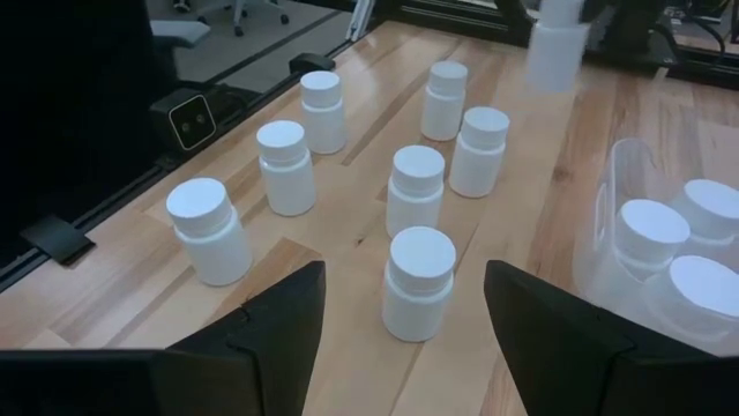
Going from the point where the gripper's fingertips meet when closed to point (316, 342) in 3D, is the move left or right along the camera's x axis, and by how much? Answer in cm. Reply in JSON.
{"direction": "left", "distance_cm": 2.4}

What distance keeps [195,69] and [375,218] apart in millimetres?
2358

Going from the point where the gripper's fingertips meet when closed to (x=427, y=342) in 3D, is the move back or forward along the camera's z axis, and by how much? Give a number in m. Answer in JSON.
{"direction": "forward", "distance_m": 0.131}

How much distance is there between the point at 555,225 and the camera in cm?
31.3

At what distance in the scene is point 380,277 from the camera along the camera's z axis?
0.899 feet

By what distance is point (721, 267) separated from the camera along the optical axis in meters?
0.193

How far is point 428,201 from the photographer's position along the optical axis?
0.863 feet

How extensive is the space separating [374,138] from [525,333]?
1.093 ft

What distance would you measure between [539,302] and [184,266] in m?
0.266

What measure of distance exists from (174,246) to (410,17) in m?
0.531

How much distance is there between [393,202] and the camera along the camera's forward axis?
0.275 meters

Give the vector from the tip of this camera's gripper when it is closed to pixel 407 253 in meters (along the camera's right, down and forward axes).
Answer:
(0.010, 0.004, 0.093)

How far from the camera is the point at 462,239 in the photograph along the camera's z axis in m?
0.301

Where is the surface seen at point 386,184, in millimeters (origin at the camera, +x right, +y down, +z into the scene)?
(16, -25, 346)

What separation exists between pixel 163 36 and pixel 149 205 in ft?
2.207

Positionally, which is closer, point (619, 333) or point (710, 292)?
point (619, 333)

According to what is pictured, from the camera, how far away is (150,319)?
0.816 feet

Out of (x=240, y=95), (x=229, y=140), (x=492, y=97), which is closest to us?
(x=229, y=140)

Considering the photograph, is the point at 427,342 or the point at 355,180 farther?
the point at 355,180

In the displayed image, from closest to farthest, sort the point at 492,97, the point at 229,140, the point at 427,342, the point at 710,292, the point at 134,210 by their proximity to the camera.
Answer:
the point at 710,292 < the point at 427,342 < the point at 134,210 < the point at 229,140 < the point at 492,97

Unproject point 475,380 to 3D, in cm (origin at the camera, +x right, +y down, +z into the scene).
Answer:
(6.3, 10.1, 22.4)

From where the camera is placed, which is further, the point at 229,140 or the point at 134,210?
the point at 229,140

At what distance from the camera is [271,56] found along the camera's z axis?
2386 millimetres

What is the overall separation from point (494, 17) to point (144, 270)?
597mm

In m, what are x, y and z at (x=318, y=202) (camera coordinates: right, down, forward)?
(-0.044, -0.008, 0.328)

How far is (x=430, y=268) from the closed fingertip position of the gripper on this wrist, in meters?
0.088

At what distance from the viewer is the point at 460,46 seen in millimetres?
568
